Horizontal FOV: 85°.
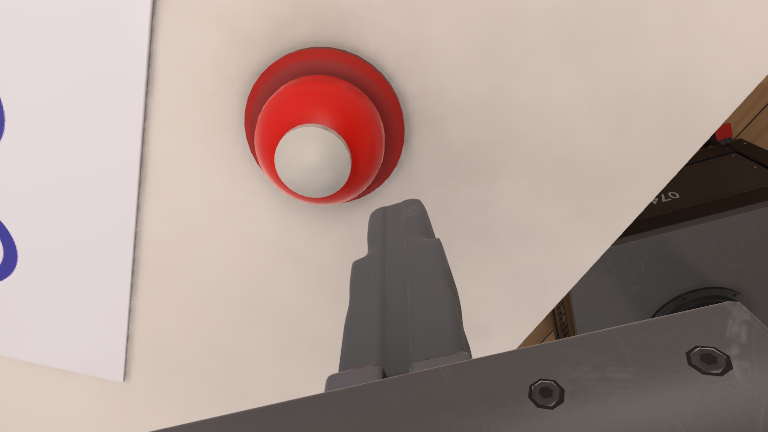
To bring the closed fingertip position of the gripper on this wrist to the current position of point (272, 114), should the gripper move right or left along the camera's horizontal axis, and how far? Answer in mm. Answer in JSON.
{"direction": "left", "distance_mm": 54}

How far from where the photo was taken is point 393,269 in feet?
0.38

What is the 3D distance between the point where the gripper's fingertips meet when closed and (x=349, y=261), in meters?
0.11

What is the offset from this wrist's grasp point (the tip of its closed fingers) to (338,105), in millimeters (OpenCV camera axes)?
(-26, -50, 19)

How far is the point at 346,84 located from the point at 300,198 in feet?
0.18

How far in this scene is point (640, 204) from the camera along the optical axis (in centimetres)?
23.4

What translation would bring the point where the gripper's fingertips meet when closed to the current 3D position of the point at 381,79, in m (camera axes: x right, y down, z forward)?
(-0.008, -0.067, 0.040)

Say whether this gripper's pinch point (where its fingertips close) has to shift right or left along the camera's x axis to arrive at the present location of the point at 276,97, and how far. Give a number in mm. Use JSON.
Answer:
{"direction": "left", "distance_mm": 53}

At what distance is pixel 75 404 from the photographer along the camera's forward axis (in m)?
0.33

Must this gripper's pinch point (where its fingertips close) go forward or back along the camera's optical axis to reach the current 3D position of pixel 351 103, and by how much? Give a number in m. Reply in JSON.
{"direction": "forward", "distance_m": 0.022}

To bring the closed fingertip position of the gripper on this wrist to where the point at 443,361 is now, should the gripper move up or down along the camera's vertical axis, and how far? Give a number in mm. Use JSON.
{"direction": "down", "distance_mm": 25}

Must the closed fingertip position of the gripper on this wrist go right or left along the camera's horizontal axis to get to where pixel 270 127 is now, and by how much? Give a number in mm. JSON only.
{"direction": "left", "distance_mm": 55}

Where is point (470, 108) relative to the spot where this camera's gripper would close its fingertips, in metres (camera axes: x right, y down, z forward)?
(0.036, -0.057, 0.054)

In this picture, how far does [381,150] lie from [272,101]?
0.169ft

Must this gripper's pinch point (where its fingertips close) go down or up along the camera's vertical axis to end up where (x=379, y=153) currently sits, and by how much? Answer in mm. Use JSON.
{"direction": "up", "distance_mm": 32}

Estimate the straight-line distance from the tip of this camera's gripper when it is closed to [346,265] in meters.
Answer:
0.11

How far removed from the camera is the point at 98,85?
0.659 feet

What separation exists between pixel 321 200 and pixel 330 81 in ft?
0.17

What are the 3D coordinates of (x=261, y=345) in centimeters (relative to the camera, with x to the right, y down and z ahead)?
(-8.6, 9.1, 29.2)

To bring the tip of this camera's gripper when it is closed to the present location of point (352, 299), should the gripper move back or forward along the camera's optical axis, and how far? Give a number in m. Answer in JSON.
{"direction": "back", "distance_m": 0.044}
